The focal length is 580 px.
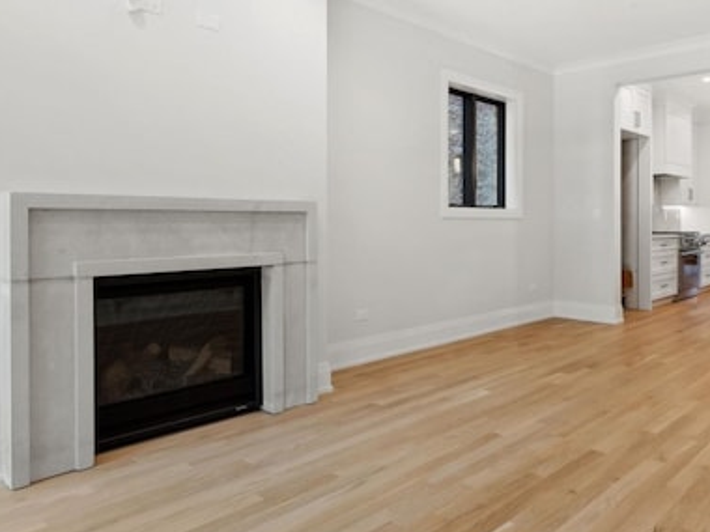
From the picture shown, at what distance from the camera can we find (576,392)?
11.7 feet

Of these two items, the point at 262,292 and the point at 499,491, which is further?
the point at 262,292

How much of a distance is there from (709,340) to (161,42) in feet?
16.0

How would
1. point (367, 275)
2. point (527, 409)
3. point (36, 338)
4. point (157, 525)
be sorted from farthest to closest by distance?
point (367, 275), point (527, 409), point (36, 338), point (157, 525)

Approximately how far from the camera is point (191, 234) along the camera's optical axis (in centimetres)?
320

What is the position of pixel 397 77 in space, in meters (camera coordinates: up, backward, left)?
(1.54, -4.68, -0.36)

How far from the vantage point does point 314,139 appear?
3715 millimetres

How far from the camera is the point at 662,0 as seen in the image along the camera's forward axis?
415 centimetres

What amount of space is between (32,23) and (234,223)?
4.16 feet

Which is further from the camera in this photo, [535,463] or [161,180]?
[161,180]

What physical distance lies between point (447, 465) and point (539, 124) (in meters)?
4.53

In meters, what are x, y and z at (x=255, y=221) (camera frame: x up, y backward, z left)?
(0.26, -3.43, 0.55)

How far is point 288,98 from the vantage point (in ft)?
11.8

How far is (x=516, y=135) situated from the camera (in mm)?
5789

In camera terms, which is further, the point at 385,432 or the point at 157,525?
the point at 385,432

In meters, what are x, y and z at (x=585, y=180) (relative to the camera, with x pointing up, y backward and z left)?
(0.93, -5.99, -2.51)

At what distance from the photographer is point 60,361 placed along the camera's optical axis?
9.26ft

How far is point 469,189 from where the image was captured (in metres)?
5.54

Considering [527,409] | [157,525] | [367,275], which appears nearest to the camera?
[157,525]

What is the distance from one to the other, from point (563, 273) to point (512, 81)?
2170 mm

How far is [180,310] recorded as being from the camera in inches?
130

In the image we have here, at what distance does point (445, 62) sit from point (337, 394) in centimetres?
306

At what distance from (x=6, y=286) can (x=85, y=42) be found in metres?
1.17
